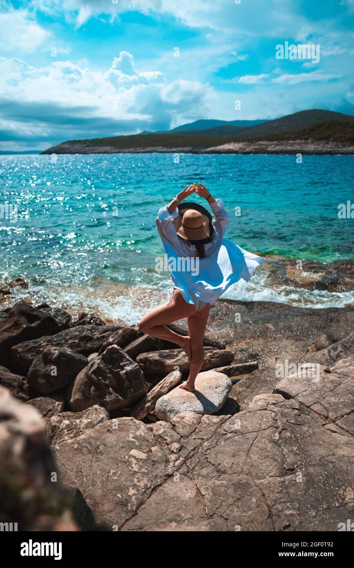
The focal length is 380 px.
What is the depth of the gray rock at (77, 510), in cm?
262.3
